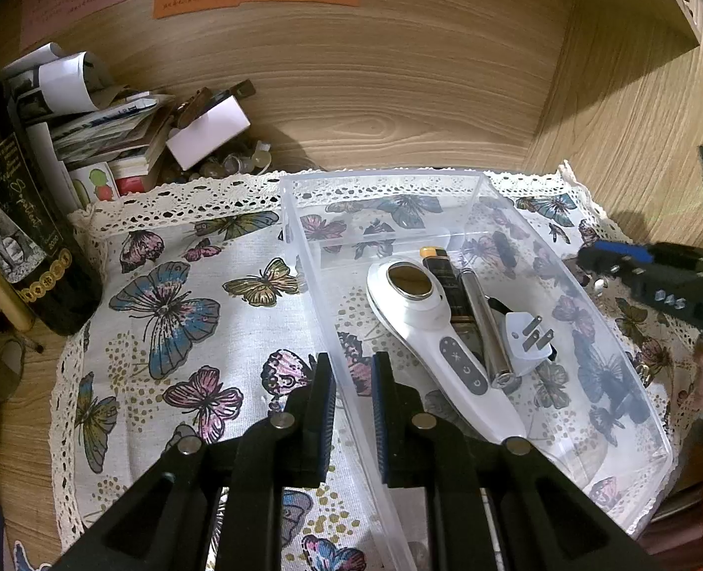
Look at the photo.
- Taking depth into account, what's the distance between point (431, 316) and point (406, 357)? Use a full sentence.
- Point (406, 357) lies at a distance from point (431, 316) of about 3.5 cm.
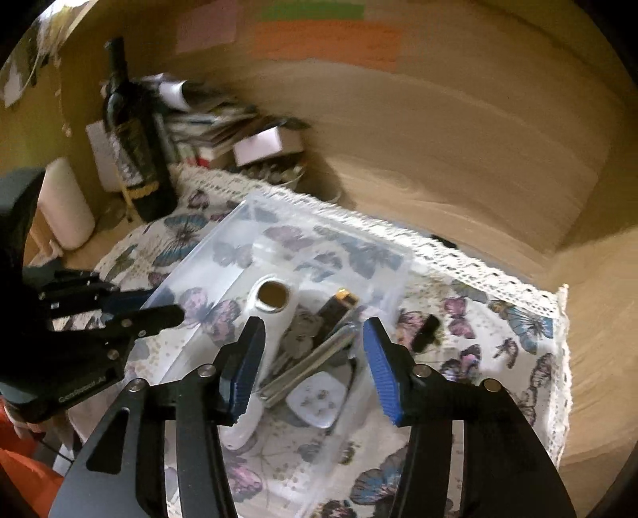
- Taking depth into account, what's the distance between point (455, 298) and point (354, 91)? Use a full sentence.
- Point (354, 91) lies at a distance from point (455, 298) of about 28.2 cm.
